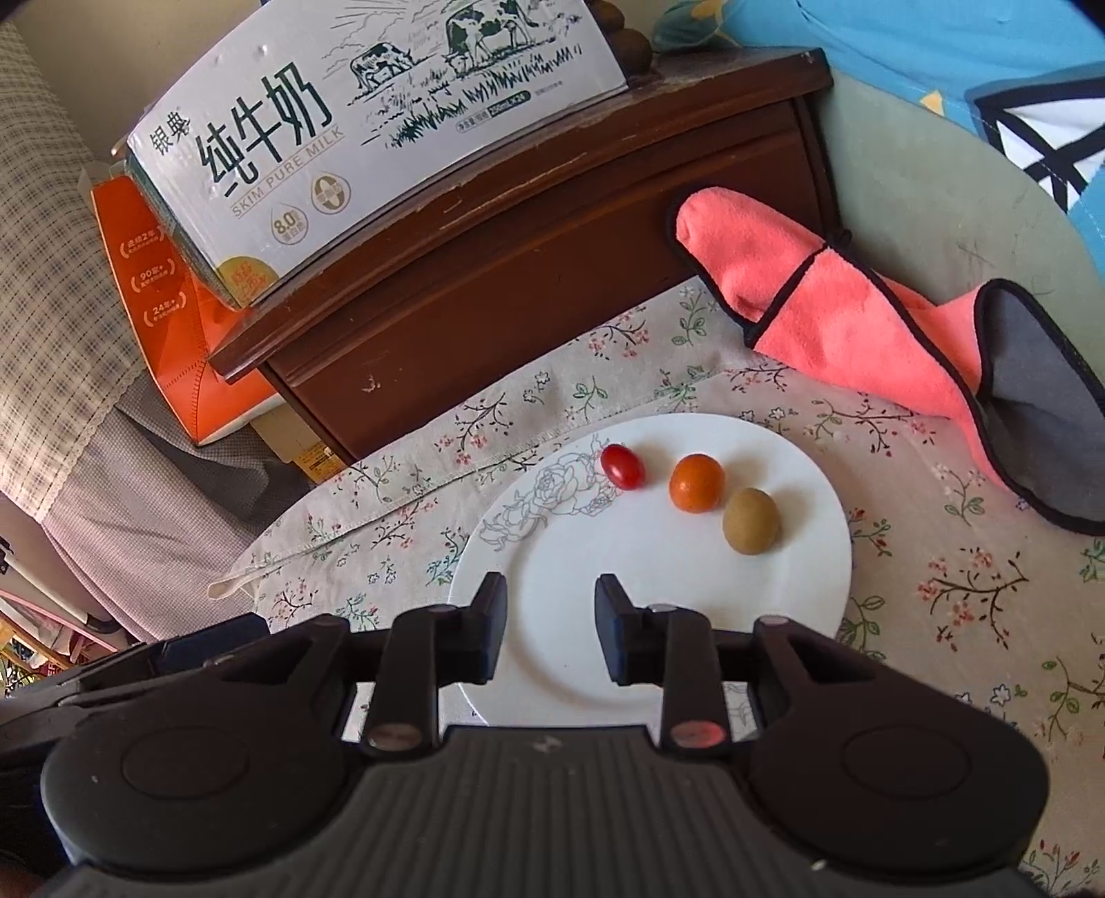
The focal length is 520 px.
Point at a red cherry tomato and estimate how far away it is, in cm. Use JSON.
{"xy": [623, 466], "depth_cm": 27.5}
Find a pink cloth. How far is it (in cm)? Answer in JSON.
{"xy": [828, 325], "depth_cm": 27.8}
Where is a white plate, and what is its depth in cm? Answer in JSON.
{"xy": [795, 600], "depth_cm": 19.3}
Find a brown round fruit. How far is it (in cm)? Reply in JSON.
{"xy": [751, 519], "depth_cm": 21.2}
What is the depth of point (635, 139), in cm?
26.1
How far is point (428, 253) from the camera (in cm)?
30.9
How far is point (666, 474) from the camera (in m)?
0.279
